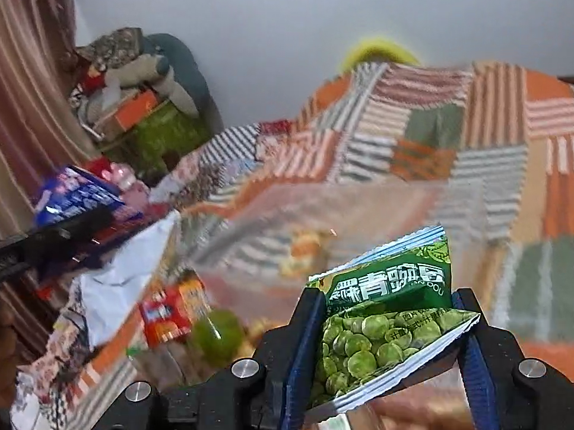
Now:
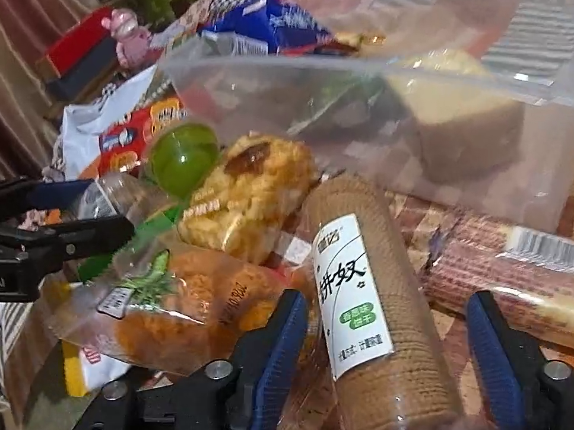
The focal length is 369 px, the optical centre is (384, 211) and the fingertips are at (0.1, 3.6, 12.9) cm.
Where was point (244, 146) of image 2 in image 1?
[259, 327]
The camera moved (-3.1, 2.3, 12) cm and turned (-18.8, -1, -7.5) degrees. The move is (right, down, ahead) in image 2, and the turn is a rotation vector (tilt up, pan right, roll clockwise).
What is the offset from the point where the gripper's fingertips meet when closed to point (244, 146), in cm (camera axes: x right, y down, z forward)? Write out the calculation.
Same point in image 1: (259, 327)
Lens distortion: too large to triangulate
Estimated depth ≈ 19.1 cm
Right of the camera ≈ -7.8 cm
Down from the camera ≈ -3.6 cm
From the fingertips = (right, down, depth) - fingertips = (-7.8, -3.6, 19.1) - (0.1, 3.6, 12.9) = (-7.9, -7.2, 6.2) cm
Between the fingers? no
